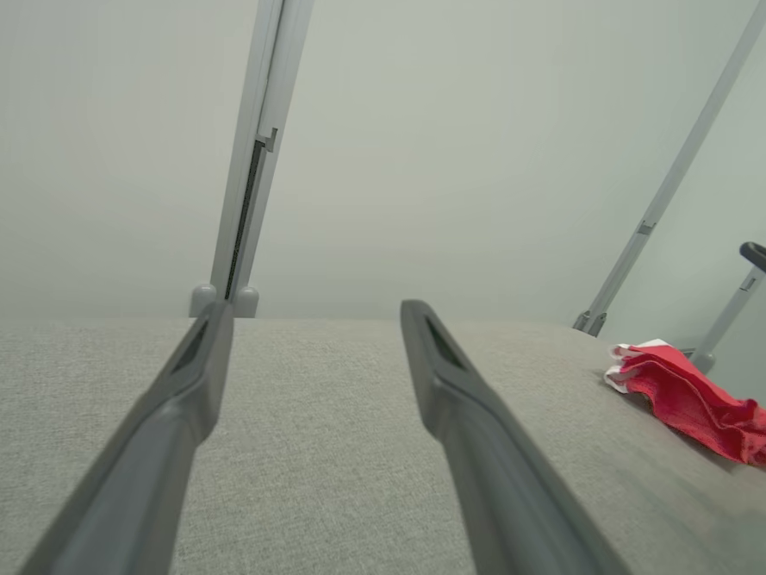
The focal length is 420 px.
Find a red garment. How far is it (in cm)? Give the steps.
Pixel: (749, 435)
Edge pixels: (690, 435), (720, 388)
Size in the image = √((720 − 690)² + (435 − 388)²) = 56 px
Physical size ≈ 5.1 cm
Depth = focal length × physical size ÷ size in the image = 420 × 5.1 ÷ 56 = 38.2 cm
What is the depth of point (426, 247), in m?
0.837
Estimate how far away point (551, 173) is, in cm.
88.1
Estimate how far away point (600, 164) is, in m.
0.926
